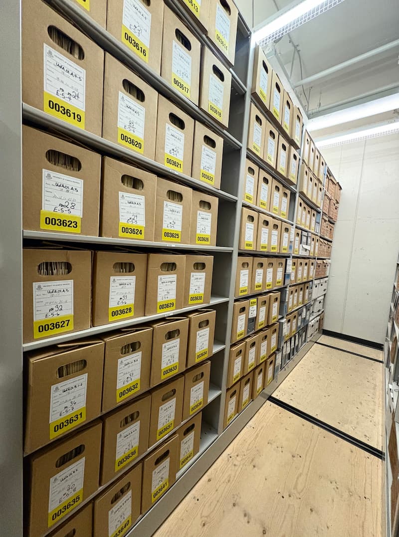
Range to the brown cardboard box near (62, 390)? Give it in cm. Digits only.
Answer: 69.5
